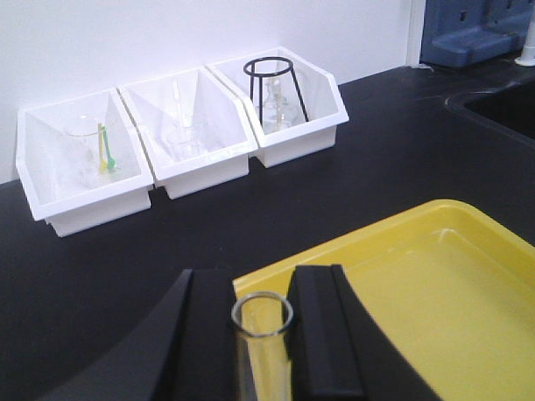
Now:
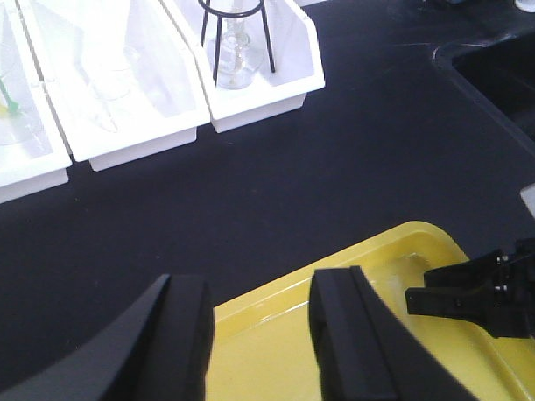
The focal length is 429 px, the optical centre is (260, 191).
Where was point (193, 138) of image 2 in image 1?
[246, 171]
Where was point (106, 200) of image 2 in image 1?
[179, 217]
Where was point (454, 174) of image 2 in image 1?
[477, 175]
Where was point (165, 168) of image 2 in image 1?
[225, 193]
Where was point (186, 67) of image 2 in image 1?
[238, 110]
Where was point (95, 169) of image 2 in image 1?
[170, 197]
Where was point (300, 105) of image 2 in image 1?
[333, 143]
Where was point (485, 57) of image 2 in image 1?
[494, 99]
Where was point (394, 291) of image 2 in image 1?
[431, 258]
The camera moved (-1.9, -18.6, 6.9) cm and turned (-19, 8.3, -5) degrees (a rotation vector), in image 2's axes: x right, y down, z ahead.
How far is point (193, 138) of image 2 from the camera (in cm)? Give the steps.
In image 1: (246, 171)
Lens distortion: small
Without the rotation = (246, 171) rotated by (19, -8.3, 5) degrees = (188, 15)
Disparity in y = 15 - 138 = -123 px
Pixels from centre = 15 - 191 = -176 px
Depth = (focal length * move down - pixels from centre * move ahead) / disparity = (429 * (-18.6) - (-176) * 6.9) / (-123) = (-7979.4 - (-1214.4)) / (-123) = -6765 / (-123) = 55.0 cm
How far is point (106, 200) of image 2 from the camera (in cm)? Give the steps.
In image 1: (179, 217)
Lens distortion: small
Without the rotation = (179, 217) rotated by (19, -8.3, 5) degrees = (112, 59)
Disparity in y = 59 - 200 = -141 px
Pixels from centre = 59 - 191 = -132 px
Depth = (focal length * move down - pixels from centre * move ahead) / disparity = (429 * (-18.6) - (-132) * 6.9) / (-141) = (-7979.4 - (-910.8)) / (-141) = -7068.6 / (-141) = 50.1 cm
